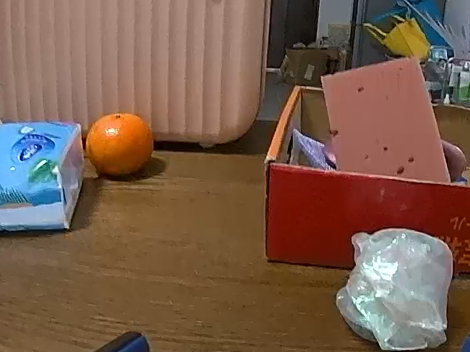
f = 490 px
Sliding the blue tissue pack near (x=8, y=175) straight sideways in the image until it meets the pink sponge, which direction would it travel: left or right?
Right.
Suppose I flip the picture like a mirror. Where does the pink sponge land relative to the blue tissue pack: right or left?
Left.
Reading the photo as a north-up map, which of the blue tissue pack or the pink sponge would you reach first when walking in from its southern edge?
The blue tissue pack.
